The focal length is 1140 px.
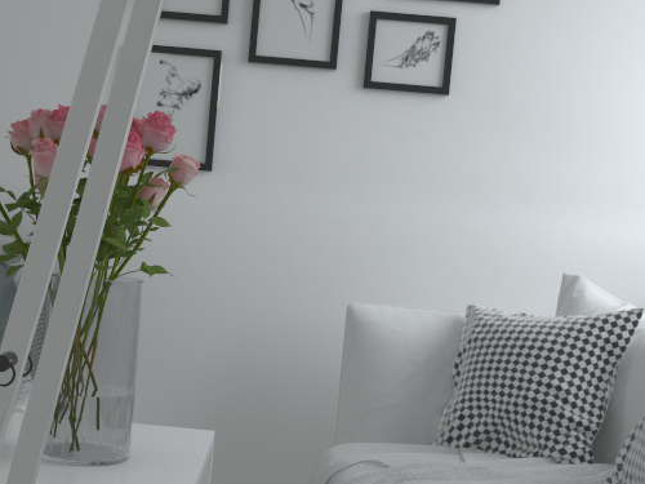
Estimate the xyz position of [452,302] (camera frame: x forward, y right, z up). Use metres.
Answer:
(2.97, 0.33, -0.16)

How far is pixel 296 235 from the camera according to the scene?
2.95 m

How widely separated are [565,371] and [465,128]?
31.9 inches

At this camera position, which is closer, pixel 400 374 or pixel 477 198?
pixel 400 374

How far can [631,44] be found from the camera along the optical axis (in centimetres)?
297

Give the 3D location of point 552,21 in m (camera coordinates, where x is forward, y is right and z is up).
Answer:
(2.96, 0.58, 0.56)

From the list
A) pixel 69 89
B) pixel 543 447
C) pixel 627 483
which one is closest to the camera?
pixel 627 483

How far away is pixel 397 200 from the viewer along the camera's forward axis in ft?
9.71

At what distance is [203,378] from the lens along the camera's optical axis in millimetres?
2952

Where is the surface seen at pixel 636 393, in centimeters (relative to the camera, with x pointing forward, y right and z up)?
(234, 64, -31)

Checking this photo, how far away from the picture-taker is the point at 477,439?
2.48m

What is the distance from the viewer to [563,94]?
2964mm

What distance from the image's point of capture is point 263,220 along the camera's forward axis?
9.68 feet

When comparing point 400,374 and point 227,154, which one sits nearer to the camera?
point 400,374

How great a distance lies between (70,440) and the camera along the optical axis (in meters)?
1.84

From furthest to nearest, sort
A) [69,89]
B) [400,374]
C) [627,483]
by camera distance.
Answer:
[69,89]
[400,374]
[627,483]

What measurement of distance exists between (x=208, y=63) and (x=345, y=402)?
0.93m

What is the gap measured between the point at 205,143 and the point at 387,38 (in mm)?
534

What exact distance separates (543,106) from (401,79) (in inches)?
14.5

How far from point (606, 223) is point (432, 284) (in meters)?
0.47

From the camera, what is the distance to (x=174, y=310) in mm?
2949

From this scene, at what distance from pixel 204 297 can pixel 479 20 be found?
100 cm

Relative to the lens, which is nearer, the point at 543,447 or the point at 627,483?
the point at 627,483
